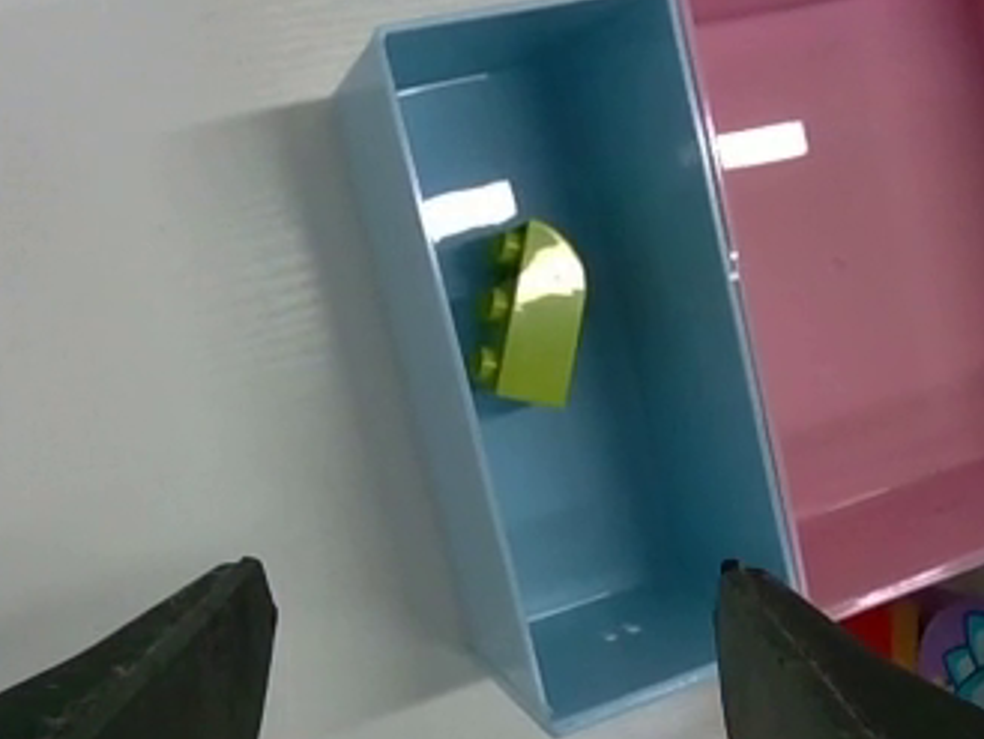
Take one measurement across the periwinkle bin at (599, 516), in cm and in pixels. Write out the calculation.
True span ≈ 16.6 cm
Opposite edges: (497, 14), (650, 694)
Span in the image = √((650 − 497)² + (694 − 14)²) = 697 px
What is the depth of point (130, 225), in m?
0.304
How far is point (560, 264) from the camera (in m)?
0.308
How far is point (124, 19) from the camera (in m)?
0.300
